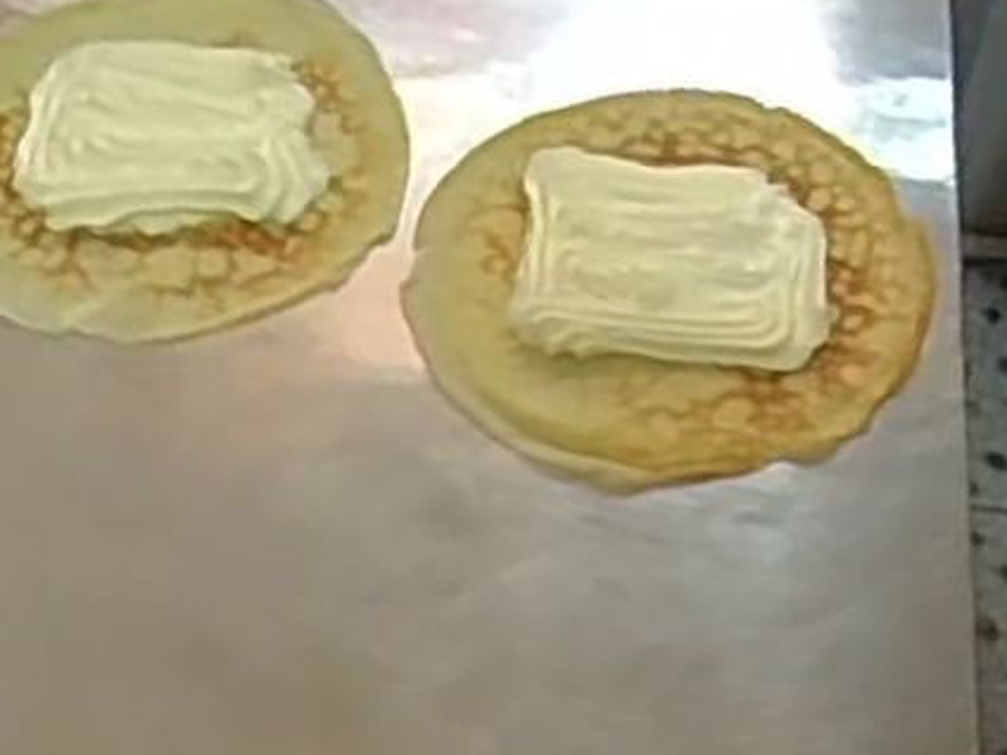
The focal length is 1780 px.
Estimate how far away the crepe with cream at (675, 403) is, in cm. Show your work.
Endpoints: (402, 289), (935, 289)
True size ≈ 19.1 cm
Size in the image = 935 − 402 = 533 px
Distance from the camera = focal length × true size / size in the image = 1780 × 19.1 / 533 = 63.8 cm
